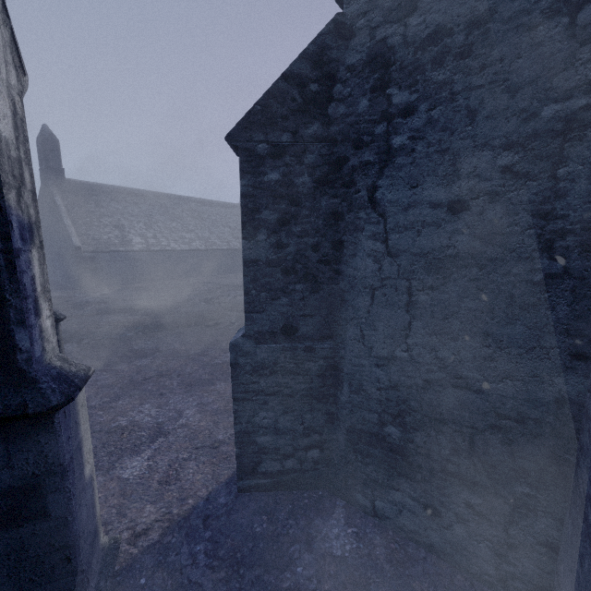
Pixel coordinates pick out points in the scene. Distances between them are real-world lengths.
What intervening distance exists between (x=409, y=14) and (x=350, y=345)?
353 centimetres

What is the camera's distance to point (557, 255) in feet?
8.08

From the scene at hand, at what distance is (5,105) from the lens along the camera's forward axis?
2.12 metres

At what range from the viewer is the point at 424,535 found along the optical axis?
349 cm

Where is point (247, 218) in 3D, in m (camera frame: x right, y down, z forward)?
(-0.59, -0.95, 3.64)

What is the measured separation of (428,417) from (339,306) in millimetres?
1615

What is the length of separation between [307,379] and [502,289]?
2.47m

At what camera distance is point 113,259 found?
80.1 ft

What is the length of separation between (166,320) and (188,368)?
5.98 meters

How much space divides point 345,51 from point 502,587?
5.95 m

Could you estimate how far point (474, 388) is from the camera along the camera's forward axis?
117 inches

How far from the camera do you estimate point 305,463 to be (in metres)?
4.24

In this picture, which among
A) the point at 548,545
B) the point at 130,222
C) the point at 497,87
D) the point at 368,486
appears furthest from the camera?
the point at 130,222

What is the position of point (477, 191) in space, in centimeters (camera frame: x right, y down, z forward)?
(170, -97, 275)

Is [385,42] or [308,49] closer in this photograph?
[385,42]

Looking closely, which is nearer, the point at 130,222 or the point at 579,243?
the point at 579,243

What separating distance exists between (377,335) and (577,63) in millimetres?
2848

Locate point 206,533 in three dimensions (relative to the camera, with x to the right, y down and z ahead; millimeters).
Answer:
(-1114, 2974, 3695)

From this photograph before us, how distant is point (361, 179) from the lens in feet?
11.1

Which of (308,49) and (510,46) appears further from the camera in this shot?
(308,49)

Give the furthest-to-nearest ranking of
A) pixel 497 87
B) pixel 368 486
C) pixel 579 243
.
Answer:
pixel 368 486 > pixel 497 87 > pixel 579 243

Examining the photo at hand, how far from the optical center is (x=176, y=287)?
2362 centimetres

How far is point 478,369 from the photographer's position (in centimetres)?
293
